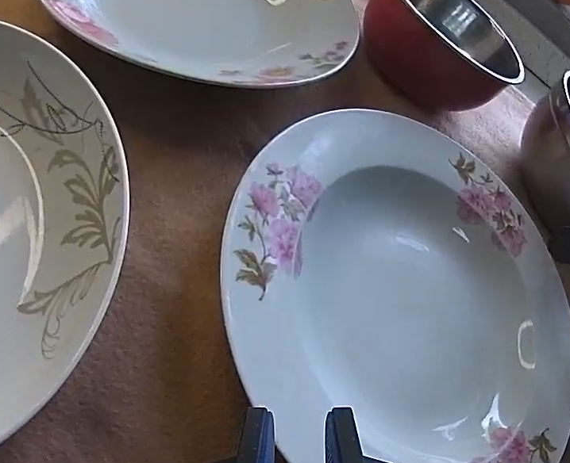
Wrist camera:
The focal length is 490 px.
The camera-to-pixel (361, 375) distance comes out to 19 cm.
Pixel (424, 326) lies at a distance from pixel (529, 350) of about 7 cm.
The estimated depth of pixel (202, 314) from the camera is 18 cm.
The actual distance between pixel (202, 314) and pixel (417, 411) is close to 10 cm.
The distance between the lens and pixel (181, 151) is 21 cm.
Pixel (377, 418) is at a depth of 19 cm.
